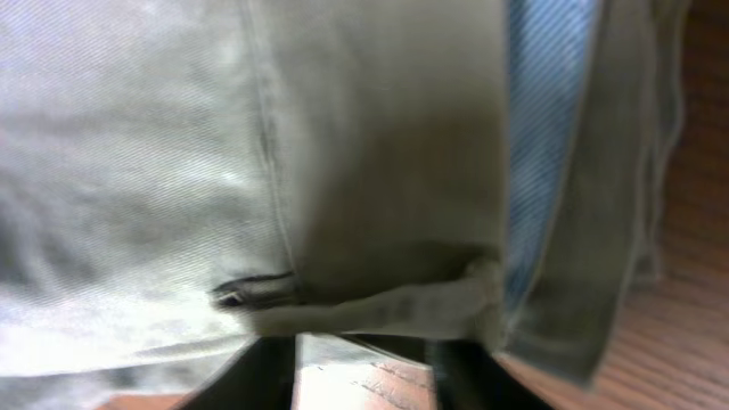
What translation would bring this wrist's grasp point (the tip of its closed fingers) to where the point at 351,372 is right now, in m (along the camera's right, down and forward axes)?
(-0.003, 0.017, 0.017)

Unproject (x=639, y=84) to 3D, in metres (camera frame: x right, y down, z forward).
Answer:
(0.048, -0.021, 0.063)

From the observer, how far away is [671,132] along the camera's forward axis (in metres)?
0.066

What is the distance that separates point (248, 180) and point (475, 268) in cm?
5.7

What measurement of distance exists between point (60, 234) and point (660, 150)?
14.7cm

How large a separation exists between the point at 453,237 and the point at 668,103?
0.150ft

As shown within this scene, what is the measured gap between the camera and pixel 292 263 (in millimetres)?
94

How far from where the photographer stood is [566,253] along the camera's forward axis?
80mm

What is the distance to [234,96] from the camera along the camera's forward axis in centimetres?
8.1

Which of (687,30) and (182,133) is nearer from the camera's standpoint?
(687,30)

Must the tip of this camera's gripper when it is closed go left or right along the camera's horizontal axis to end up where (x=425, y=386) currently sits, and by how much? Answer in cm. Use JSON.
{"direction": "right", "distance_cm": 1.9}

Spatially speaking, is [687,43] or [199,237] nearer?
[687,43]

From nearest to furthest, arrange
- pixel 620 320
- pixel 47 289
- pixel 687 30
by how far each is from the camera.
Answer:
1. pixel 687 30
2. pixel 620 320
3. pixel 47 289

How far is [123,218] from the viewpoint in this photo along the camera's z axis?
0.325 ft

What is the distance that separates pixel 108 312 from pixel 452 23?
120 millimetres

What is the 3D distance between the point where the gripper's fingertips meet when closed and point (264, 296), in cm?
2.8

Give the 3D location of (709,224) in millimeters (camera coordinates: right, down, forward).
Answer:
(70, 4, 73)

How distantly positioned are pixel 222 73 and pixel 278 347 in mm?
59

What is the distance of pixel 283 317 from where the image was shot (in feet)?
0.315

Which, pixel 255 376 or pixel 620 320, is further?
pixel 620 320

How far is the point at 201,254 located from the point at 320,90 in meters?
0.054

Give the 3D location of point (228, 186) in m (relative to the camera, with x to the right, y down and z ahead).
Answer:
(-0.032, -0.004, 0.090)

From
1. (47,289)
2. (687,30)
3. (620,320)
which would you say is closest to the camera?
(687,30)

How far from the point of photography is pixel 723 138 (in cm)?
6.6

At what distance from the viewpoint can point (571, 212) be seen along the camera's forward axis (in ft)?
0.249

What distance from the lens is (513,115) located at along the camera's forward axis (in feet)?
0.234
